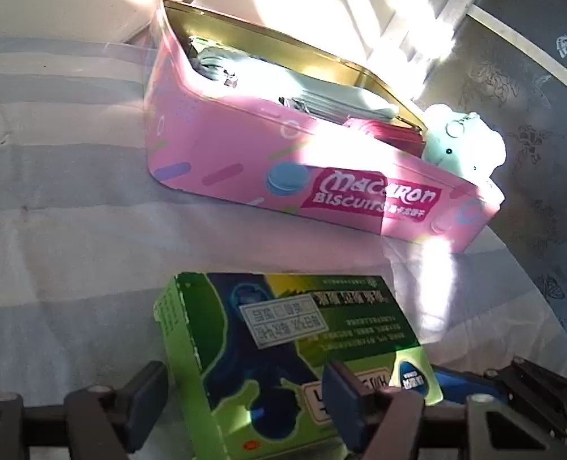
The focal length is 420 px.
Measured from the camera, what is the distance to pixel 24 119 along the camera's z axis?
23.9 centimetres

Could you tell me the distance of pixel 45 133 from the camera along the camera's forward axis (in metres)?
0.238

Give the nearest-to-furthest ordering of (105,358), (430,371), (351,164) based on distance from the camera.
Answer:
(105,358) → (430,371) → (351,164)

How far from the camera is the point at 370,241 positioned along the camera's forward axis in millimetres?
316

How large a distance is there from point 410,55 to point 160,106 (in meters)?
0.572

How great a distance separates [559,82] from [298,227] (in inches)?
20.65

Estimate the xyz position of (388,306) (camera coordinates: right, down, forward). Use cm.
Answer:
(5.5, 3.9, 21.4)

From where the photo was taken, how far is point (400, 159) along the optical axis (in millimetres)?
281

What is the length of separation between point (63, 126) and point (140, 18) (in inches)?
10.37

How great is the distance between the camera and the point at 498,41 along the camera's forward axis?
1.901 ft

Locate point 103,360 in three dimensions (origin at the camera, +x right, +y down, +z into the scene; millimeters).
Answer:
(-69, 50, 148)

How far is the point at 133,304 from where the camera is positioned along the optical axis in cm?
17.5

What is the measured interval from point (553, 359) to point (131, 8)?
0.593 metres

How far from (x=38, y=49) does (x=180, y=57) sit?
215 millimetres

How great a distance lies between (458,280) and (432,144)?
124 mm

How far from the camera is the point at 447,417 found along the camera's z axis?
0.294 ft

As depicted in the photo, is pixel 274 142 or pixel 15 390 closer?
pixel 15 390

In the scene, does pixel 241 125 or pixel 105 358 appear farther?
pixel 241 125

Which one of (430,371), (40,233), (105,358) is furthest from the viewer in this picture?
(430,371)

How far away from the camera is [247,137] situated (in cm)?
23.9

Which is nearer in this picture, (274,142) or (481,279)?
(274,142)

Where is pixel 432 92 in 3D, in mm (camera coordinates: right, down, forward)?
(261, -243, 683)

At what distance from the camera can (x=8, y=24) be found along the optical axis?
0.345 meters
